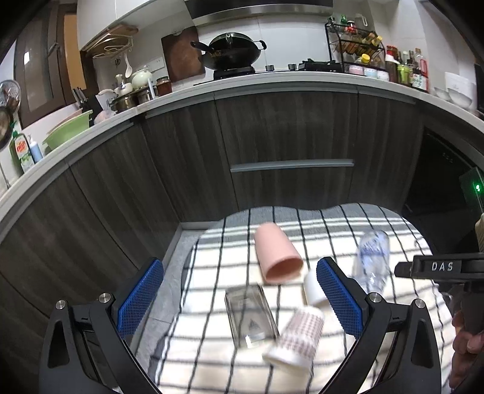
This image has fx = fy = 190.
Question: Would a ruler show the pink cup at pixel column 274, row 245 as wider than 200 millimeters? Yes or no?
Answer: No.

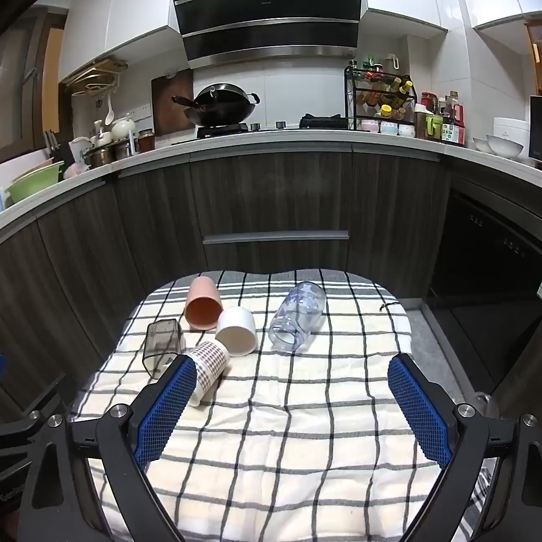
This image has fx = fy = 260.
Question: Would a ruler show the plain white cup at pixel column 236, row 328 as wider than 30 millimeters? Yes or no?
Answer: Yes.

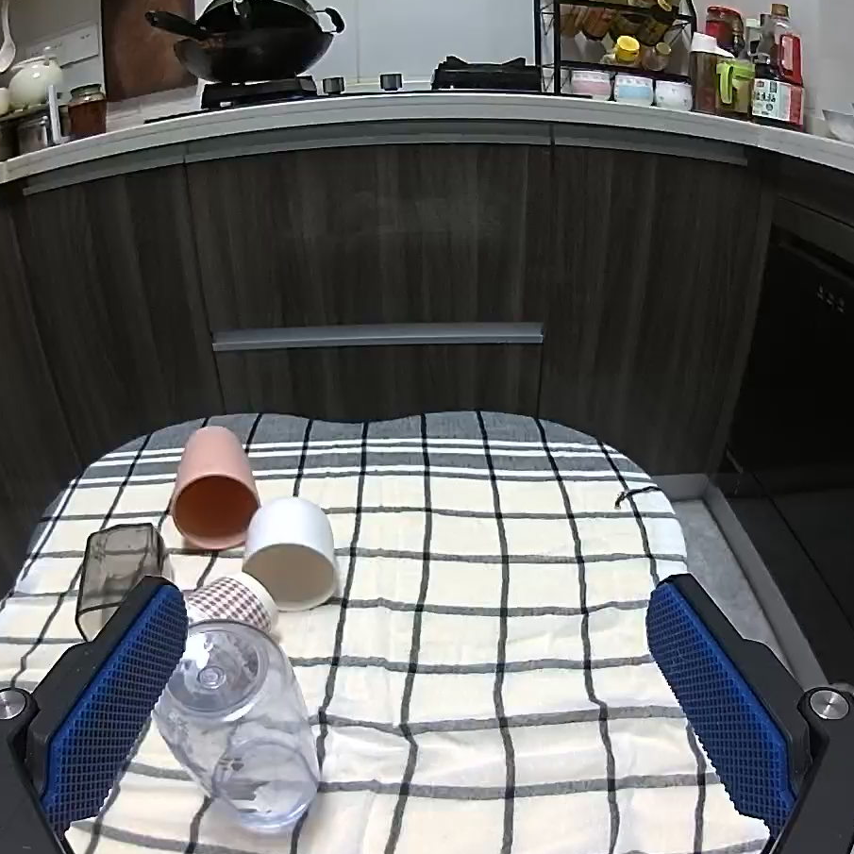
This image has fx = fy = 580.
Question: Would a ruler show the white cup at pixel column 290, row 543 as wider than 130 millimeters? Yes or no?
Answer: No.

